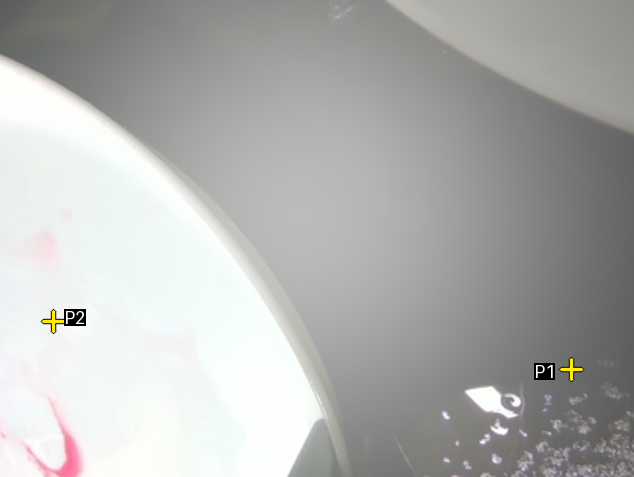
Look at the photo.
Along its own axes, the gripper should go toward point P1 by 0.042 m to the right and 0.019 m up.
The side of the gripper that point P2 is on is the left.
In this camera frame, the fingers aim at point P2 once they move up.
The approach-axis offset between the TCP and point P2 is 0.025 m.
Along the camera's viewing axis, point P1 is 0.088 m out.
